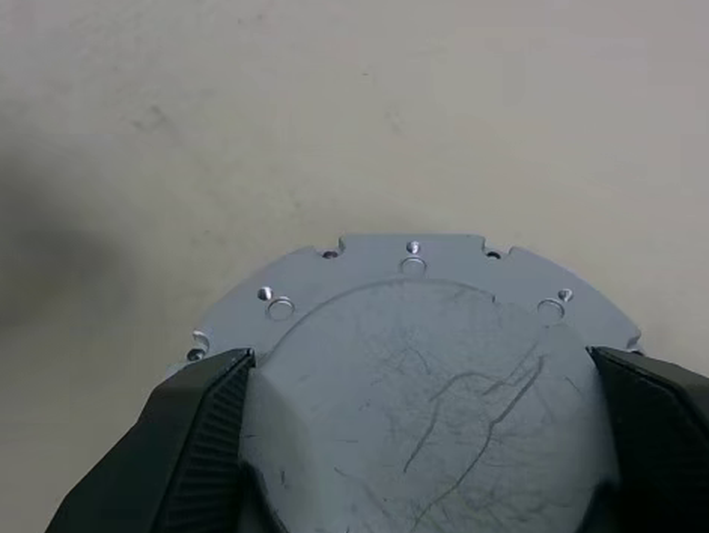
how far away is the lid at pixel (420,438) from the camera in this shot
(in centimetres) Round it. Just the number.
9
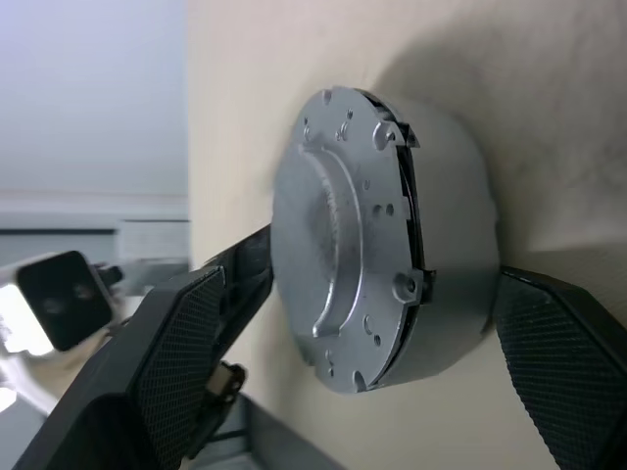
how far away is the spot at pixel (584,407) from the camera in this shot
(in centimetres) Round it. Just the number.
7
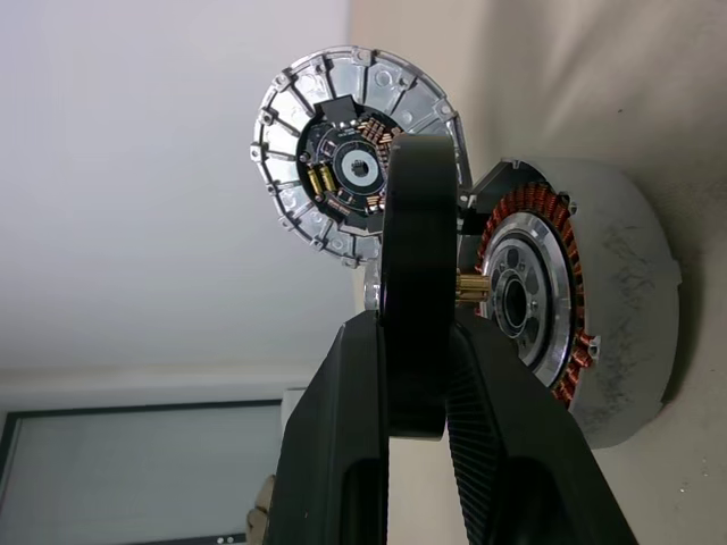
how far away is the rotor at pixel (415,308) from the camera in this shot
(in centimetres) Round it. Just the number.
9
